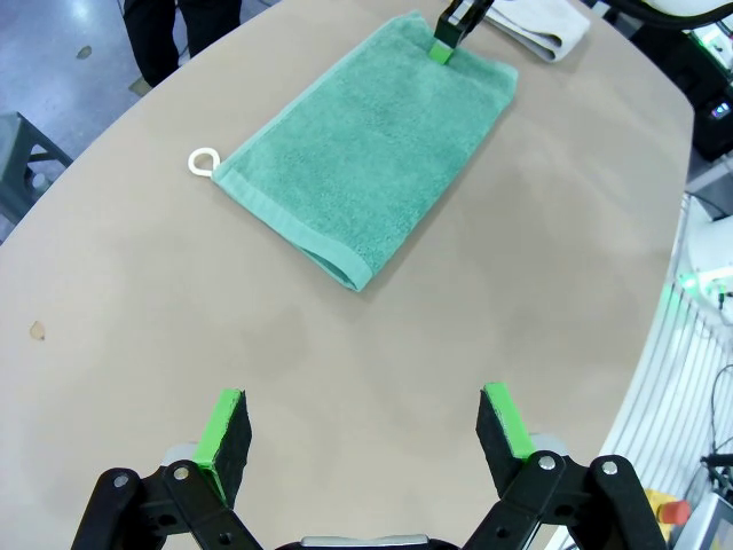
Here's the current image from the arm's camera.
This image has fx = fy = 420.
Let me know the depth of the spot at pixel x=559, y=149. In inches, please.
Answer:
17.4
For this image, determine the depth of the spot at pixel x=483, y=183. In inches, please.
Answer:
15.9
Tell me the distance from the camera to the spot at pixel x=427, y=493. In inches, please.
Answer:
12.3
distance camera the spot at pixel x=326, y=418
In inches, please.
Answer:
12.4
How much farther away does the spot at pixel x=668, y=93 sit than the spot at pixel x=345, y=510? In inches, please.
Answer:
10.5
In this image, is the spot at pixel x=619, y=425 over 9 inches away from the camera?
Answer:
yes
Measure the straight-line distance from the spot at pixel x=559, y=149 to the spot at pixel x=619, y=425. In inches, please.
Answer:
15.9
